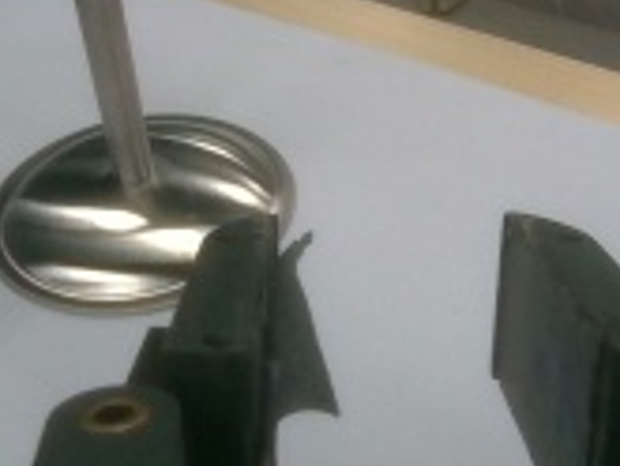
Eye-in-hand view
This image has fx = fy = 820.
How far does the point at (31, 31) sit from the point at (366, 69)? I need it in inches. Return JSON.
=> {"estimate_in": 9}
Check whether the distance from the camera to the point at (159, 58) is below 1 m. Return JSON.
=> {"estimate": true}
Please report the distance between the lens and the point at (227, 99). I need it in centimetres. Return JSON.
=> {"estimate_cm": 47}
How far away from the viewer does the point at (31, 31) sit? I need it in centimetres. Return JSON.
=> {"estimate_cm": 53}
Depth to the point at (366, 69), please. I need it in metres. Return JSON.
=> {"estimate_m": 0.49}
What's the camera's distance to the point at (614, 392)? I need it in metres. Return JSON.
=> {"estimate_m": 0.07}
